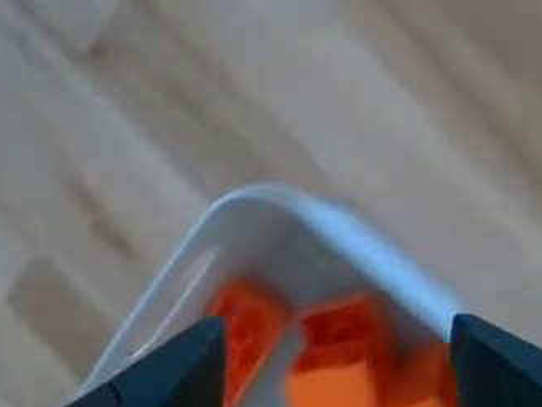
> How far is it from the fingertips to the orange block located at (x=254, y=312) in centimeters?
about 13.3 cm
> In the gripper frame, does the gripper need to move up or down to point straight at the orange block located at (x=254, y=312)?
down
